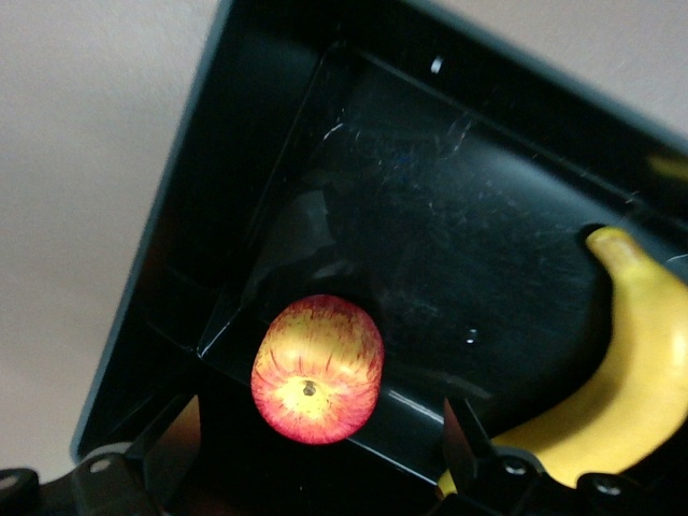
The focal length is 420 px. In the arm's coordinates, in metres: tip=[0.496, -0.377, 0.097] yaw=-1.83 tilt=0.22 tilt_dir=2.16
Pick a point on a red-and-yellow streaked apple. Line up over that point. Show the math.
Red-and-yellow streaked apple: at (317, 370)
Where the gripper would land: (336, 375)
Error right in the image ≈ -0.009 m
Error up in the image ≈ 0.002 m
Image right, in the arm's axes = (cos(yaw), sin(yaw)) = (cos(-1.83), sin(-1.83)) = (-0.256, -0.967)
Image up, in the arm's axes = (-sin(yaw), cos(yaw)) = (0.967, -0.256)
Move = error right × image right + error up × image up = -0.009 × (-0.256, -0.967) + 0.002 × (0.967, -0.256) = (0.004, 0.008) m
Target = tip + move = (0.496, -0.377) + (0.004, 0.008) = (0.500, -0.369) m
Distance to move = √(0.004² + 0.008²) = 0.009 m
Already lined up (within 0.02 m)? 0.009 < 0.02, so yes
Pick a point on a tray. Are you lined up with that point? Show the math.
Tray: at (461, 214)
Where the gripper would land: (336, 375)
Error right in the image ≈ 0.061 m
Error up in the image ≈ 0.067 m
Image right, in the arm's axes = (cos(yaw), sin(yaw)) = (cos(-1.83), sin(-1.83)) = (-0.256, -0.967)
Image up, in the arm's axes = (-sin(yaw), cos(yaw)) = (0.967, -0.256)
Move = error right × image right + error up × image up = 0.061 × (-0.256, -0.967) + 0.067 × (0.967, -0.256) = (0.049, -0.076) m
Target = tip + move = (0.496, -0.377) + (0.049, -0.076) = (0.545, -0.453) m
Distance to move = √(0.049² + (-0.076)²) = 0.090 m
Lined up (within 0.02 m)? 0.090 ≥ 0.02, so no
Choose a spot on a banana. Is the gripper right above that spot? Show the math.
Banana: at (635, 376)
Where the gripper would land: (336, 375)
Error right in the image ≈ 0.146 m
Error up in the image ≈ -0.009 m
Image right, in the arm's axes = (cos(yaw), sin(yaw)) = (cos(-1.83), sin(-1.83)) = (-0.256, -0.967)
Image up, in the arm's axes = (-sin(yaw), cos(yaw)) = (0.967, -0.256)
Move = error right × image right + error up × image up = 0.146 × (-0.256, -0.967) + (-0.009) × (0.967, -0.256) = (-0.046, -0.139) m
Target = tip + move = (0.496, -0.377) + (-0.046, -0.139) = (0.450, -0.516) m
Distance to move = √((-0.046)² + (-0.139)²) = 0.146 m
Lined up (within 0.02 m)? 0.146 ≥ 0.02, so no
